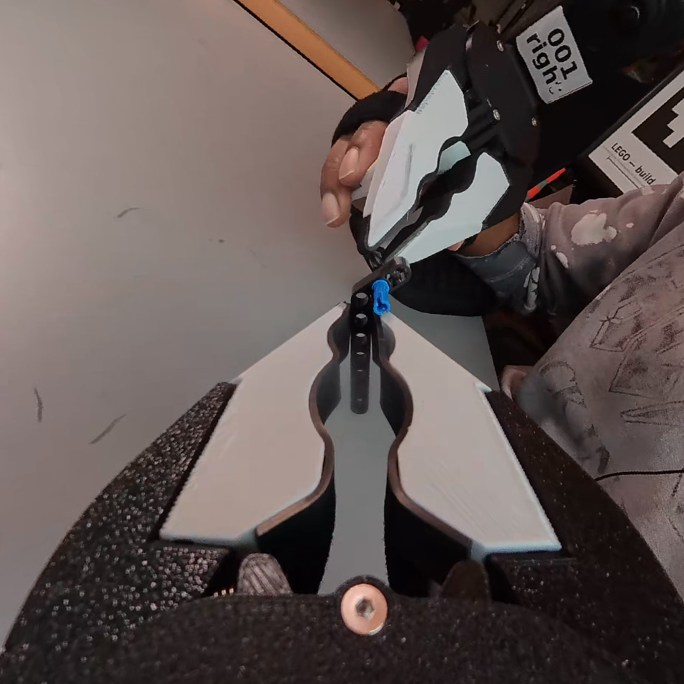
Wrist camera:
Prompt: distance from camera to point [522, 198]?
Response: Looks like 0.217 m.

Prompt: how far past point [523, 498] is the blue pin located at [380, 295], depth-wise
Response: Approximately 0.060 m.

Prompt: How far is point [523, 498] located from the grey table located at [116, 132]?
Response: Roughly 0.311 m in a straight line.

Prompt: How far into the scene is the grey table located at [116, 132], counting from the camera?
Response: That's 0.269 m.

Prompt: What's the camera's distance to point [282, 54]?
Response: I'd say 0.537 m.

Prompt: Is point [166, 86] less than 0.5 m away from where the picture was taken? Yes or no?
Response: yes

Prompt: Tell me how much more distant point [310, 212] is than point [379, 293].
Response: My estimate is 0.223 m.

